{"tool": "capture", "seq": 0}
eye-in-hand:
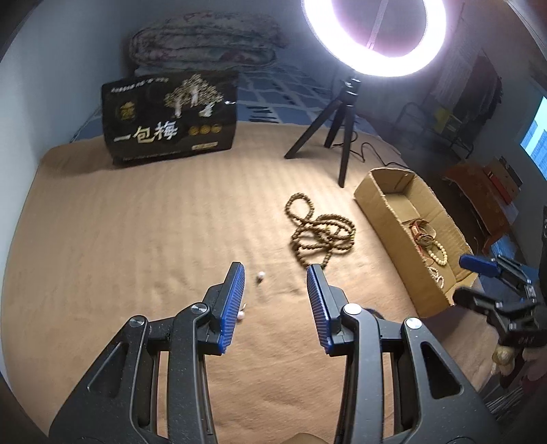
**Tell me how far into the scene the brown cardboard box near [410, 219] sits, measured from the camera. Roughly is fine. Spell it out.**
Thirty-six centimetres

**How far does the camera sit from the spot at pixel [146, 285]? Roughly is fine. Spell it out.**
Twenty centimetres

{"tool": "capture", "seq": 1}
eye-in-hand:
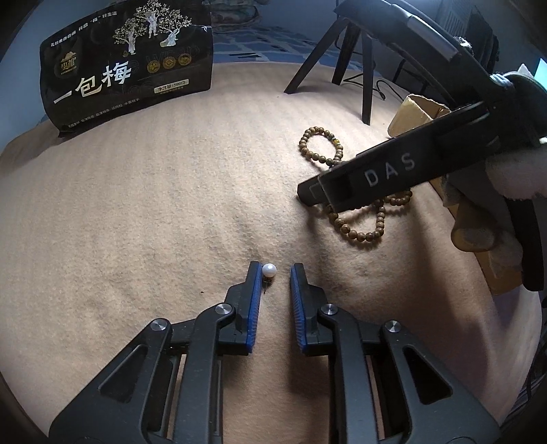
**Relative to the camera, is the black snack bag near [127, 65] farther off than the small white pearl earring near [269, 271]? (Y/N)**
Y

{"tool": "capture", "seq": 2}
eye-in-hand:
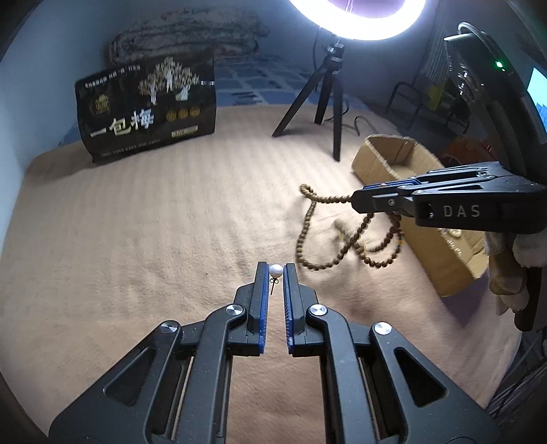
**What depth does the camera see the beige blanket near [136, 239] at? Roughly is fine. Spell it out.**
Twenty centimetres

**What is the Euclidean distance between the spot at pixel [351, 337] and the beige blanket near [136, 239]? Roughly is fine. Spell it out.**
Twenty-three centimetres

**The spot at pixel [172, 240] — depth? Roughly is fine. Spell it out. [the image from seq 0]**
Twenty-four centimetres

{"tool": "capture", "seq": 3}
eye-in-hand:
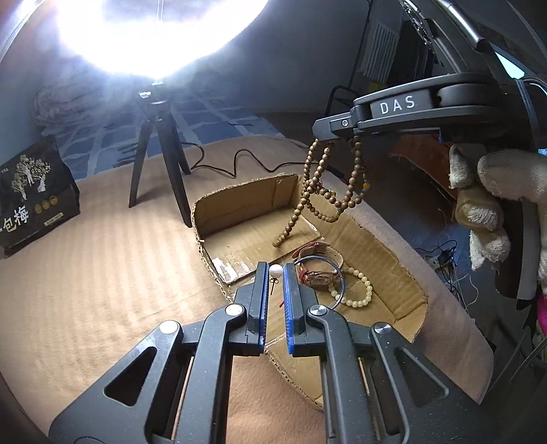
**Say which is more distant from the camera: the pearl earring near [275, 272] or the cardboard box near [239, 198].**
The cardboard box

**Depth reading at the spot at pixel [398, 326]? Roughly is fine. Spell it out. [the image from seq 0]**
Six centimetres

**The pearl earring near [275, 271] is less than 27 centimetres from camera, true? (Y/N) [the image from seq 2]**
Y

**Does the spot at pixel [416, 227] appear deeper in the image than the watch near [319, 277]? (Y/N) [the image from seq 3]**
Y

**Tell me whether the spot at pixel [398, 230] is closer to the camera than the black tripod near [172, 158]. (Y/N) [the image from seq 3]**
N

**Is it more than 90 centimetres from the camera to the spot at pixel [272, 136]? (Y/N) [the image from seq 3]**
N

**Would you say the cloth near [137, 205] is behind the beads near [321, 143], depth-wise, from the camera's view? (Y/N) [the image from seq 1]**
N

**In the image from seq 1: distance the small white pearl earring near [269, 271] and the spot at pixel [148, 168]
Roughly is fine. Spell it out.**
Thirteen centimetres

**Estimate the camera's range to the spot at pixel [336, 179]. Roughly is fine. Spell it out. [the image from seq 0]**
Forty centimetres

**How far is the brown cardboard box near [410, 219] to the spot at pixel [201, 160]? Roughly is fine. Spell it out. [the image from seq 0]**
Forty-two centimetres

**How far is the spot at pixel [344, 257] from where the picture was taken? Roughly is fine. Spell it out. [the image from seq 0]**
Twenty-eight centimetres

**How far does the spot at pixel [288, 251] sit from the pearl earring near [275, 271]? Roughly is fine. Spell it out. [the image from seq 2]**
Ten centimetres

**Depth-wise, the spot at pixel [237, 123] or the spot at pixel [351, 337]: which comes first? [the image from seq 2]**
The spot at pixel [351, 337]

